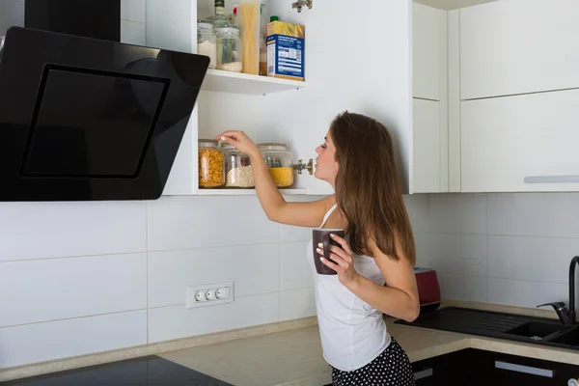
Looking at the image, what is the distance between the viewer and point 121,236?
1.99m

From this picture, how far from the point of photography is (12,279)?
70.1 inches

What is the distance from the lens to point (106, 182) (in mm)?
1808

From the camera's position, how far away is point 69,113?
162 cm

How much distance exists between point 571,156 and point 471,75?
0.48 meters

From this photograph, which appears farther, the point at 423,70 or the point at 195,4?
the point at 423,70

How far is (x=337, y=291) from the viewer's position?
70.1 inches

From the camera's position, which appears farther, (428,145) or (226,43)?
(428,145)

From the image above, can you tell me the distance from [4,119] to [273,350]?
3.55 feet

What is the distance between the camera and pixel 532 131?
2.30m

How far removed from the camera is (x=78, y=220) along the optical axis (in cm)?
190

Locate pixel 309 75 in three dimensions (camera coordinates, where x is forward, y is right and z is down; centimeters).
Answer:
(220, 7, -39)

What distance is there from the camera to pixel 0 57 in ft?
4.76

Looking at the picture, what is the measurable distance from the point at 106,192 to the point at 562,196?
5.78ft

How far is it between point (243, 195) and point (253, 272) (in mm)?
311

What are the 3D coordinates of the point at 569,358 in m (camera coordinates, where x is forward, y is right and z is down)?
(2.06, 0.88, 0.52)

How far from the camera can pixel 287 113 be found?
228cm

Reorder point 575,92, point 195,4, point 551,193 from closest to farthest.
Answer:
point 195,4, point 575,92, point 551,193

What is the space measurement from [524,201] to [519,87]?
1.87 feet

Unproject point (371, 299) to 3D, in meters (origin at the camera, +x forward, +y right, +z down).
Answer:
(1.67, 0.21, 0.27)

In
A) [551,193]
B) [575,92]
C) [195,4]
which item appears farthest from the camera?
[551,193]

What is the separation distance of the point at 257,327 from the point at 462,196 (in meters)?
1.15

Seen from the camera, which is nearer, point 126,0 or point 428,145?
point 126,0
